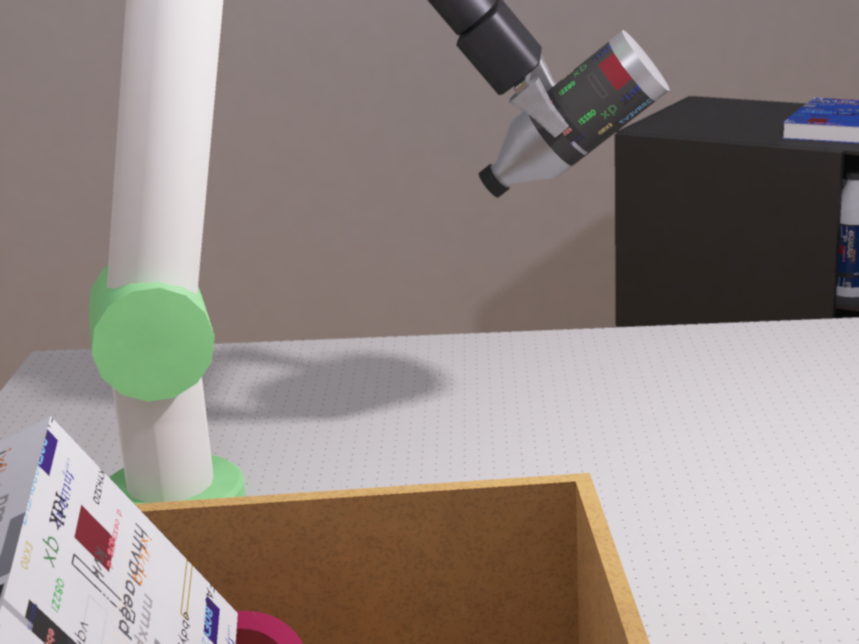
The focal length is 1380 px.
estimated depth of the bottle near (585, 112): 1.221 metres
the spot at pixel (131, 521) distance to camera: 0.801 metres
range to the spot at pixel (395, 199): 3.538 metres
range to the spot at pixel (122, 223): 1.166 metres
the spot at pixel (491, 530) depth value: 0.959 metres
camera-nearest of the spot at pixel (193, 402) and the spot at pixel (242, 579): the spot at pixel (242, 579)
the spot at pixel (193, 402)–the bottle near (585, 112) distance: 0.434 metres
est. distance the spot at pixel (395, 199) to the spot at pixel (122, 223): 2.389 metres
